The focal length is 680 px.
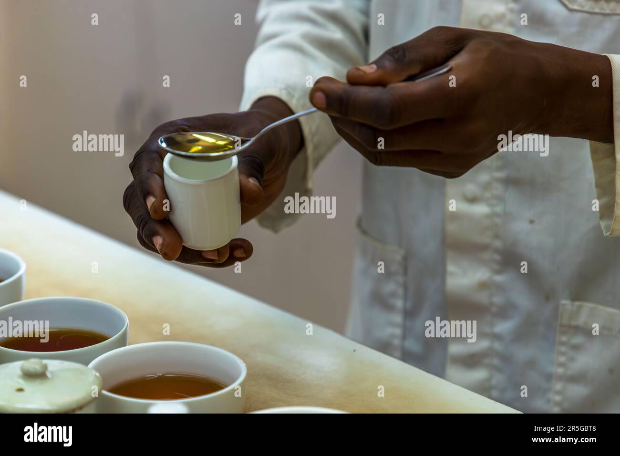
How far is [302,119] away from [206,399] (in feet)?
1.75

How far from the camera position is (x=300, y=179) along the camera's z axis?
1.02 m

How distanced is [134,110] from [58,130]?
0.27m

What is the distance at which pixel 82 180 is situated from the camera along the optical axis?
7.40 ft

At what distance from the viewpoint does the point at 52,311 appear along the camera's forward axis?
27.4 inches

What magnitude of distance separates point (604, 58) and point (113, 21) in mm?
1707

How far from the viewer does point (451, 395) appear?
0.68 m

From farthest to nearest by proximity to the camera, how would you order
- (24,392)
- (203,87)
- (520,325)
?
1. (203,87)
2. (520,325)
3. (24,392)

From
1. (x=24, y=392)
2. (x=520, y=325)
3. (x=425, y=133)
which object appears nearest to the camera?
(x=24, y=392)

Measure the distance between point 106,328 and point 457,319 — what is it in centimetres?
54

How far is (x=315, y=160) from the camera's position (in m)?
1.02

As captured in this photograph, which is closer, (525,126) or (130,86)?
(525,126)

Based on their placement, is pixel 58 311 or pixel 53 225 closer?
pixel 58 311

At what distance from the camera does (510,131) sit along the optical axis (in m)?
0.68

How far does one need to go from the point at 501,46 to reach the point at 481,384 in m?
0.55

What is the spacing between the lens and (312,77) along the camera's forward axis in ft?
3.31

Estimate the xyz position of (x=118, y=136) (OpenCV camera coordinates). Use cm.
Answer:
(-62, -30, 221)

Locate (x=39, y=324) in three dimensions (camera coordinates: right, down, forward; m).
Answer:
(-0.27, 0.10, 0.68)

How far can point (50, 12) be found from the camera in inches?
81.9

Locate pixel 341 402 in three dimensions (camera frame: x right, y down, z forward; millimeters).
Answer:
(31, 171, 663)

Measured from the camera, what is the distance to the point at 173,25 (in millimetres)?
2037

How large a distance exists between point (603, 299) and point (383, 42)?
1.64 feet

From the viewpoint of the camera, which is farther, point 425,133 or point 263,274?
point 263,274
